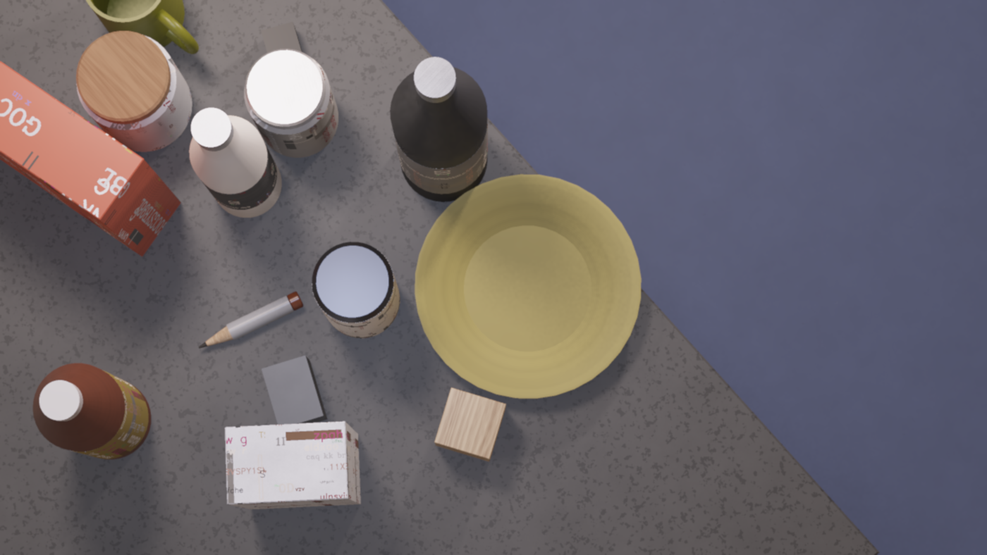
The z-distance from the camera to the bottle at (91, 412) is 155cm.
Taking depth into account, the block at (294, 392) and the bottle at (91, 412) are 20cm apart.
Measured from the camera, the spot at (503, 390) is 171cm away.
The block at (294, 392) has a depth from the camera of 169cm.
